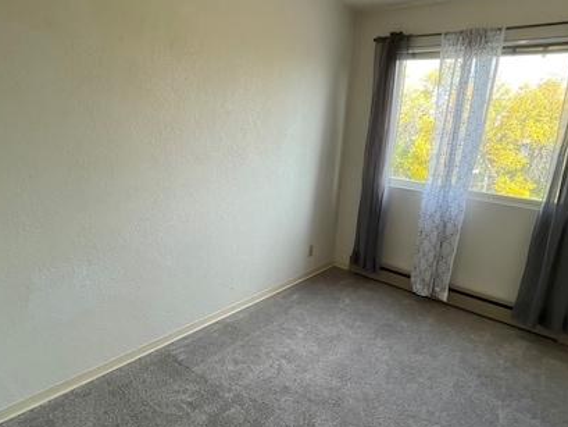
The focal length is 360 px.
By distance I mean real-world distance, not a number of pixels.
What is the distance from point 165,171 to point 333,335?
1536mm

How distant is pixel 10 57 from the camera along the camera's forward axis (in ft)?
4.80

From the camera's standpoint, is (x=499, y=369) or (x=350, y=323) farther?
(x=350, y=323)

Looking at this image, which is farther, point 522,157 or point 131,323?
point 522,157

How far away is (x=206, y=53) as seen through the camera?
211 centimetres

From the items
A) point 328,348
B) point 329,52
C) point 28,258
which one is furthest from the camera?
point 329,52

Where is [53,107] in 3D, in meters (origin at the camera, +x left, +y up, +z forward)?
(1.00, 0.46, 1.61)

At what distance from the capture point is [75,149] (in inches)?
67.5

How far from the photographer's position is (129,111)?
186 cm

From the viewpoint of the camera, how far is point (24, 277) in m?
1.66

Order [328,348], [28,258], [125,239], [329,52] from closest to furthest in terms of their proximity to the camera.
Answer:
[28,258], [125,239], [328,348], [329,52]

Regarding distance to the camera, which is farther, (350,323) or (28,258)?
(350,323)

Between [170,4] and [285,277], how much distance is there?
217cm

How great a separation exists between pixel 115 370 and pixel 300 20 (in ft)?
8.55

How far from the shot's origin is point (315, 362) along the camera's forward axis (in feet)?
7.20

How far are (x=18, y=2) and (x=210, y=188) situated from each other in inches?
49.4

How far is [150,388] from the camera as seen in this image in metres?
1.91

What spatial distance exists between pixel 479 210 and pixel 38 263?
115 inches

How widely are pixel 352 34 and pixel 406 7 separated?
0.49 metres

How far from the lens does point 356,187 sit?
11.5 ft

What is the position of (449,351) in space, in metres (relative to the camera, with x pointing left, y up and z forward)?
(-1.11, -0.92, 2.39)

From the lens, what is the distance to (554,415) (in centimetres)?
187

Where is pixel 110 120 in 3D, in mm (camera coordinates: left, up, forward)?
(845, 456, 1800)
